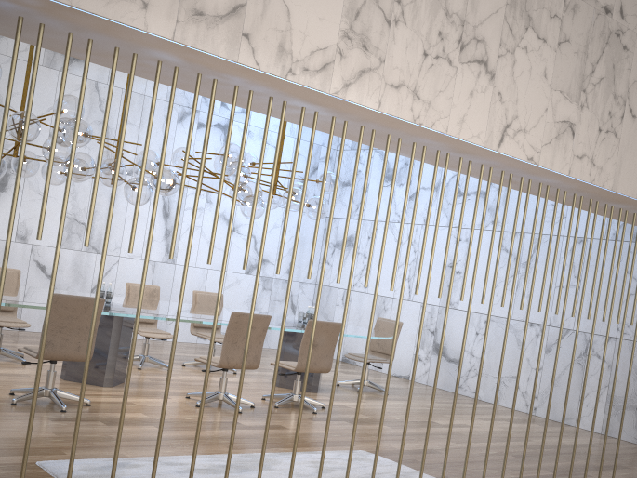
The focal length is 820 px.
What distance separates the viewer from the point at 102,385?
8.35m

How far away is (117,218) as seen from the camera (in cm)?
1251

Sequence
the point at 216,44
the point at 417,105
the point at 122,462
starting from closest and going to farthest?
the point at 216,44 → the point at 417,105 → the point at 122,462

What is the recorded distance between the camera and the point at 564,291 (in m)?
11.3

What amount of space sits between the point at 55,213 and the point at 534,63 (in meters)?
8.13

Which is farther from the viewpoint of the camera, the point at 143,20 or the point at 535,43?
the point at 535,43

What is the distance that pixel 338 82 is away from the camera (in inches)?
182

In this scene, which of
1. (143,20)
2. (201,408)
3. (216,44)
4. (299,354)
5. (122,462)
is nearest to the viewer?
(143,20)

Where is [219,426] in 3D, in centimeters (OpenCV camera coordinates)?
(-89, 168, 734)

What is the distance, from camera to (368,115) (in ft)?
16.5

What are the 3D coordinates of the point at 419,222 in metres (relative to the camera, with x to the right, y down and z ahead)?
(1.64, -0.26, 13.44)

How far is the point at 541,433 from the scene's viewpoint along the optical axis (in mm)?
9826

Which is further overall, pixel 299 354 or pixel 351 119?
pixel 299 354

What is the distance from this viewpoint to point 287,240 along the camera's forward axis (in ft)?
48.1

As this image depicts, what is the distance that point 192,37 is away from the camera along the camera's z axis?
401 cm

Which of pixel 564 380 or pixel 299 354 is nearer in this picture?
pixel 299 354

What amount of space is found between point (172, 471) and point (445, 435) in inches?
155

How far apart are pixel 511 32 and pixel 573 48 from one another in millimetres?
723

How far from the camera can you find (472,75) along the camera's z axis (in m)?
5.35

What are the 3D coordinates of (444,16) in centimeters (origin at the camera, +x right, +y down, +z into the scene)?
(78, -137, 514)

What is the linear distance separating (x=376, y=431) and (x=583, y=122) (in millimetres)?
3754

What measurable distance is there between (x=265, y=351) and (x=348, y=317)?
158cm

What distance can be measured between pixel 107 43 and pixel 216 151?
9.39 metres
